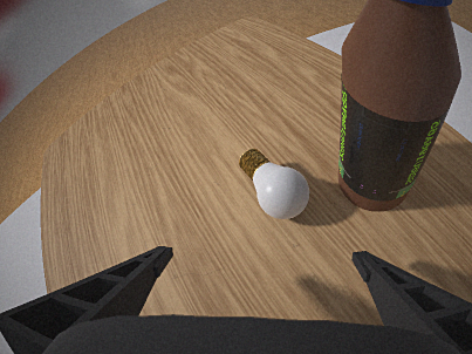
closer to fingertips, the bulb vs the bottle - The bulb.
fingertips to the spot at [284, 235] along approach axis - 4 centimeters.
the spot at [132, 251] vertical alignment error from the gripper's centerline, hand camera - Down by 3 centimeters.
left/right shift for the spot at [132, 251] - Left by 10 centimeters.
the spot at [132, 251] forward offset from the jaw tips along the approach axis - 5 centimeters.
